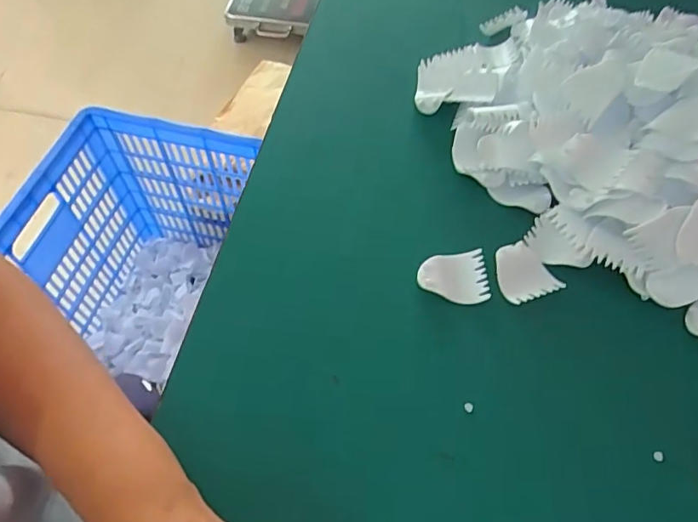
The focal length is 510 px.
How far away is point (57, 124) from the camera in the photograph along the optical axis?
1.362 metres

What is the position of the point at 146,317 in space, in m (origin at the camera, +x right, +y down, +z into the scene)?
(-0.418, 0.117, 1.048)

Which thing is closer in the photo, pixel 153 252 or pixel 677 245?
pixel 677 245

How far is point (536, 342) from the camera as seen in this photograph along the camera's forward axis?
1.261 feet

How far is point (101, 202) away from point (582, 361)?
0.925 metres

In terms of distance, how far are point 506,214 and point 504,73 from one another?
0.139 meters

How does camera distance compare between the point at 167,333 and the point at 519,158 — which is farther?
the point at 167,333

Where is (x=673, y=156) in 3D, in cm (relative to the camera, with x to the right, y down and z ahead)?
(22.3, -7.2, 35.4)

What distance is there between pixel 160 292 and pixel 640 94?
0.972 m

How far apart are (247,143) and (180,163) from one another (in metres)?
0.165

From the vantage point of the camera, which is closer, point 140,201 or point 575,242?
point 575,242

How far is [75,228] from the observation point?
0.938 metres

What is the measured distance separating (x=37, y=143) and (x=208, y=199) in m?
0.679

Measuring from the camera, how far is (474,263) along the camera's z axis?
367 mm

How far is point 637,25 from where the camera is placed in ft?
1.412

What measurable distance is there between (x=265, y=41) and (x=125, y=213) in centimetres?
84.2

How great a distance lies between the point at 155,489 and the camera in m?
0.242

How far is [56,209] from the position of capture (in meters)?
0.889

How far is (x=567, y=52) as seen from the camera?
1.335 feet

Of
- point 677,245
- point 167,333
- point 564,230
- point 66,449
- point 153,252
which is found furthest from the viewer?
point 153,252

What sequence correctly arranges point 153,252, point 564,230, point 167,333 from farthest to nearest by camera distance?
1. point 153,252
2. point 167,333
3. point 564,230

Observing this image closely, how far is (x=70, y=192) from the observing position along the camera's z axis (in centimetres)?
90.4

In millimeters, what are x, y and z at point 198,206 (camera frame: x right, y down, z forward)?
(-317, -116, 1072)
